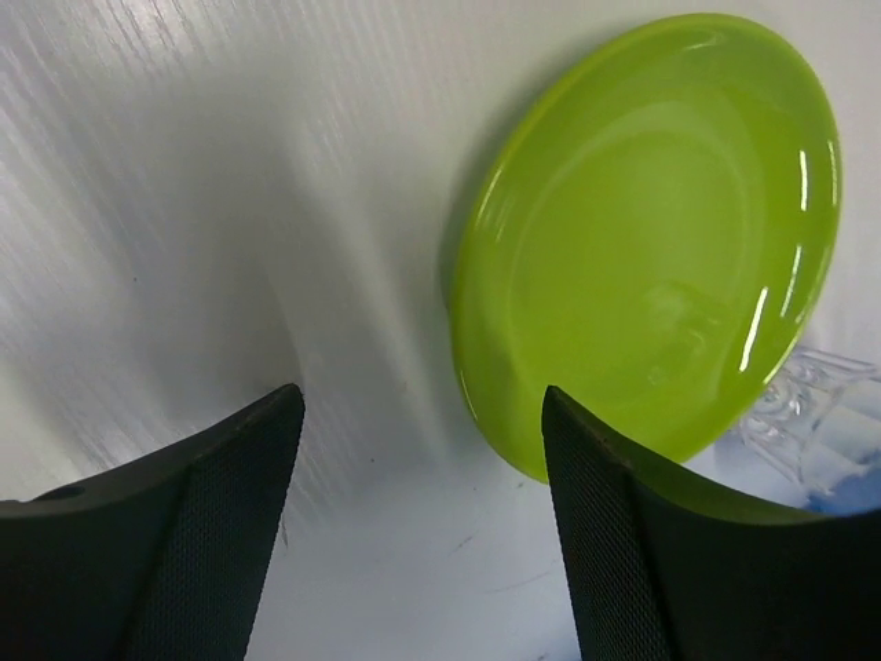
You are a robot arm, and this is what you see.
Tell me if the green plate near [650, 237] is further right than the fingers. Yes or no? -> yes
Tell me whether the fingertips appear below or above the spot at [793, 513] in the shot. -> above
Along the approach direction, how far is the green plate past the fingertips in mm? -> about 58 millimetres
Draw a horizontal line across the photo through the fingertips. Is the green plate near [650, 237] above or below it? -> above
